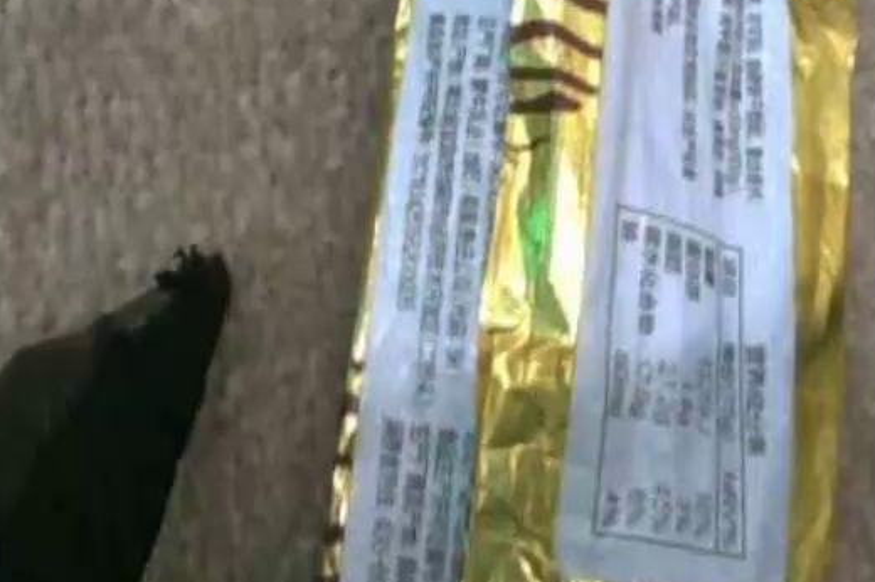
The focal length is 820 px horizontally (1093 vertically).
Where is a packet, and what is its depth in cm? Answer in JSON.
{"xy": [633, 407], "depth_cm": 11.2}
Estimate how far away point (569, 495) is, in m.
0.109
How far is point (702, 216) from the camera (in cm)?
11.9
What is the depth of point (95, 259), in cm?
11.8
